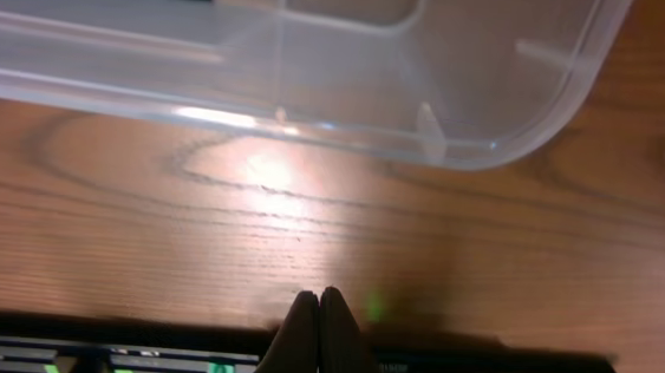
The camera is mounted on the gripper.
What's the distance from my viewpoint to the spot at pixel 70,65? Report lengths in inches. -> That's 9 inches.
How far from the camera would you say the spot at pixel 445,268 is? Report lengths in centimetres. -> That's 29 centimetres.
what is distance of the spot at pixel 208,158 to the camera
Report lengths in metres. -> Depth: 0.25 metres.
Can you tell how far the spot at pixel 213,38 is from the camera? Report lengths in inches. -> 8 inches or so.
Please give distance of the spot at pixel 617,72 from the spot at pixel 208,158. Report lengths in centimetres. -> The distance is about 25 centimetres.
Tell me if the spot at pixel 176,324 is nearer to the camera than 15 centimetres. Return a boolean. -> false
